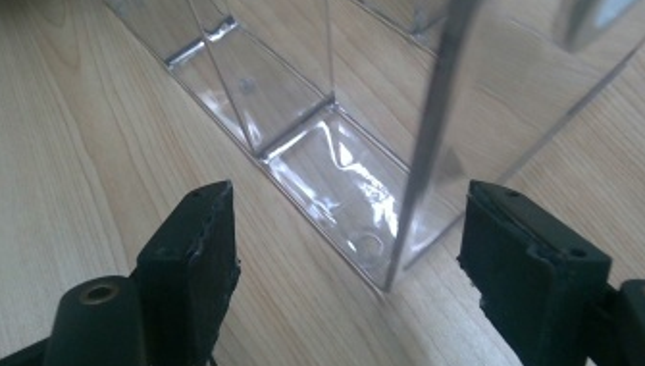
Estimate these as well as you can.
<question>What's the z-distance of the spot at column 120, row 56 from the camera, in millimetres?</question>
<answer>227 millimetres</answer>
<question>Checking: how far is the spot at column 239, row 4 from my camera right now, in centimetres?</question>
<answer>23.6 centimetres</answer>
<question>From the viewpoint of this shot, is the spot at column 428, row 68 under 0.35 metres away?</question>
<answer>yes</answer>
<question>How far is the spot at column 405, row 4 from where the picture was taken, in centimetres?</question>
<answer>22.3 centimetres</answer>
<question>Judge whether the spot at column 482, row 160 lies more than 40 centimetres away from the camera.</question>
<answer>no</answer>
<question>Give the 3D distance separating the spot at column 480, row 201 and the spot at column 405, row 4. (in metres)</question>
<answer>0.164 metres</answer>
